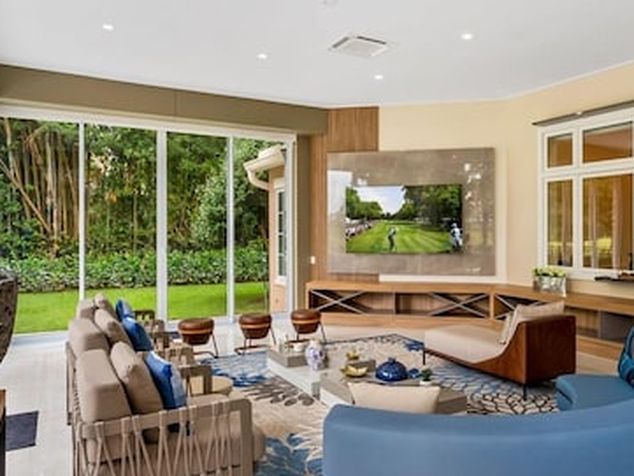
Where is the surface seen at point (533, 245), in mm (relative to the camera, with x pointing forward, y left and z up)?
(7187, -2984, -96)

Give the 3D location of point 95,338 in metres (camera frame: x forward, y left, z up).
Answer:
(3.62, 1.33, -0.62)

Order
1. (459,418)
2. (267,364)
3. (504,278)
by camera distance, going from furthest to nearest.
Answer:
(504,278), (267,364), (459,418)

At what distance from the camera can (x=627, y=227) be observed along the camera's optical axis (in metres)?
5.98

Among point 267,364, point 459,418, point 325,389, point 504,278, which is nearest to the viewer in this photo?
point 459,418

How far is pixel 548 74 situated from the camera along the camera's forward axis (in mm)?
6477

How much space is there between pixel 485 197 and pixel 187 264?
444 cm

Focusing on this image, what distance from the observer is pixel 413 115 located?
822 cm

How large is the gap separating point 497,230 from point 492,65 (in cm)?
250

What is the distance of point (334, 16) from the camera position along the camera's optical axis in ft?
16.3

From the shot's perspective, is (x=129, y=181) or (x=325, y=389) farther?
(x=129, y=181)

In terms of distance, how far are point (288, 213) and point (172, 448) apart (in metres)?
6.31

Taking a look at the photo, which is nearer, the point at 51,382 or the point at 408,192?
the point at 51,382

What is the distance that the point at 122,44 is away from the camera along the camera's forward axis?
6.05 meters

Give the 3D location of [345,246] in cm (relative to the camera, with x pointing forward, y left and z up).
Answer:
(851, -47, -13)

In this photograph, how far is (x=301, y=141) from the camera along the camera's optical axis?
893 centimetres

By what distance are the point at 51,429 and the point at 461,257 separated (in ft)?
18.0

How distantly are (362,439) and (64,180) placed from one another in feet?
21.5

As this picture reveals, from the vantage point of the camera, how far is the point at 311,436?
12.9 feet

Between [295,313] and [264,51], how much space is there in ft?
9.62

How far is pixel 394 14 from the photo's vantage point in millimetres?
4876

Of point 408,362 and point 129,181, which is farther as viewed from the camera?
point 129,181

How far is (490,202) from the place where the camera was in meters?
7.74
